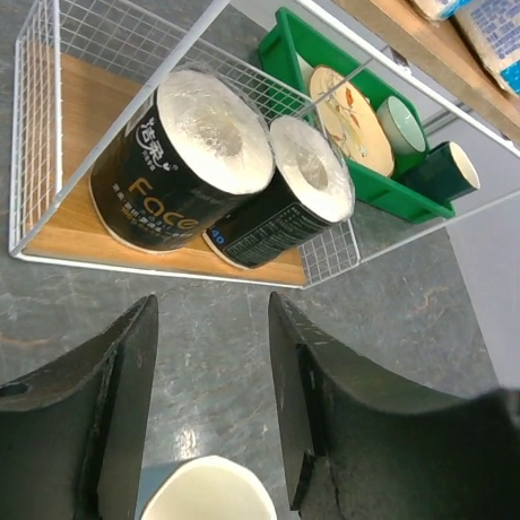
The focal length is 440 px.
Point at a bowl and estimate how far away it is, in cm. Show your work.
Pixel: (400, 127)
Edges: (387, 99), (413, 152)
Size in the image = √((413 − 387)² + (152 − 99)²) = 59 px
True size ≈ 9.9 cm
Depth = focal length × true size ÷ size in the image = 440 × 9.9 ÷ 59 = 73.8 cm
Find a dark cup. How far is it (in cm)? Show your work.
Pixel: (445, 175)
Edges: (425, 158), (456, 196)
Size in the image = √((456 − 425)² + (196 − 158)²) = 49 px
True size ≈ 7.7 cm
Depth = focal length × true size ÷ size in the image = 440 × 7.7 ÷ 49 = 69.1 cm
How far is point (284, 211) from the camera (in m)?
0.341
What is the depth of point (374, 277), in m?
0.599
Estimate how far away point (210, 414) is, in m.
0.348
